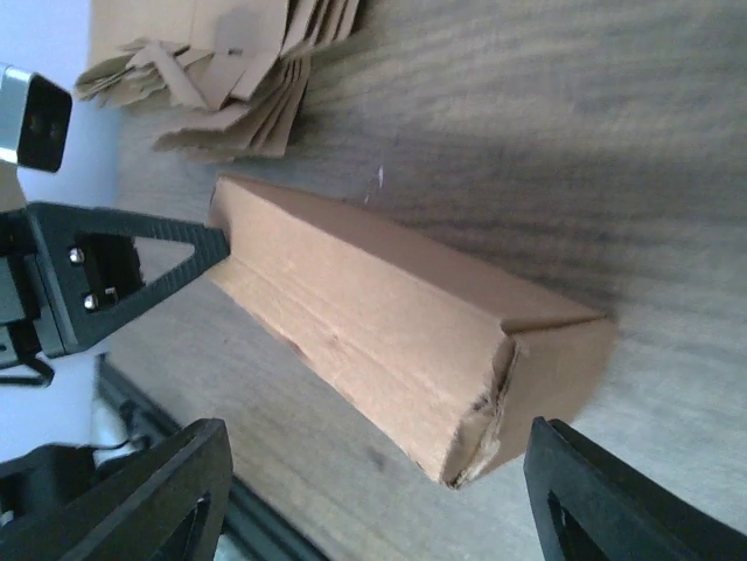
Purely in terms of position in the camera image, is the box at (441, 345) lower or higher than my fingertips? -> Higher.
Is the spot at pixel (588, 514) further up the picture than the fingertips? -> No.
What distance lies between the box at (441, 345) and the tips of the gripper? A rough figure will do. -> Around 2 inches.
